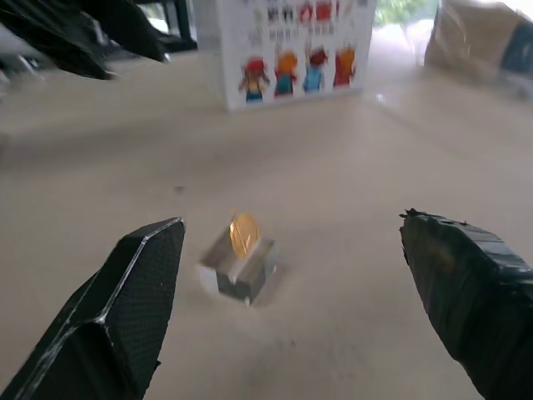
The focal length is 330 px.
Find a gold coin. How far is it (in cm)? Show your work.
Position in the image: (243, 227)
Edges: (230, 236), (258, 236)
Size in the image = 258 - 230 = 28 px
Physical size ≈ 1.5 cm
Distance = focal length · physical size / size in the image = 330 · 1.5 / 28 = 17.7 cm
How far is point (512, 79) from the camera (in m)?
0.363
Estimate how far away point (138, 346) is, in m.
0.067
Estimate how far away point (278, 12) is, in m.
0.299
